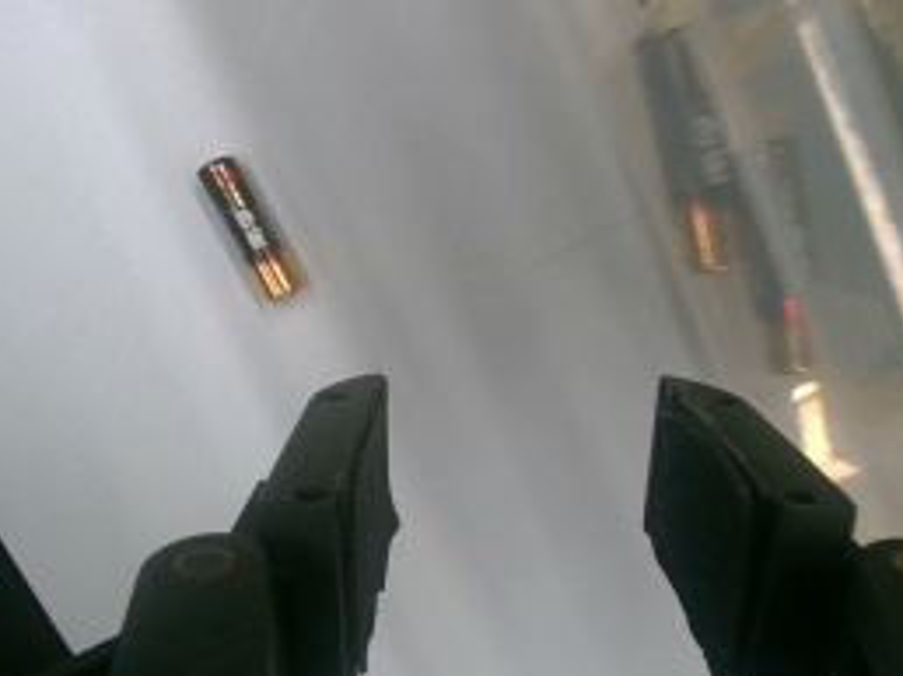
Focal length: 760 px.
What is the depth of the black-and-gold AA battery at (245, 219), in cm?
24.7
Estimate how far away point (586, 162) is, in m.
0.284
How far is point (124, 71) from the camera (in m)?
0.255
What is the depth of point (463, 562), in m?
0.293
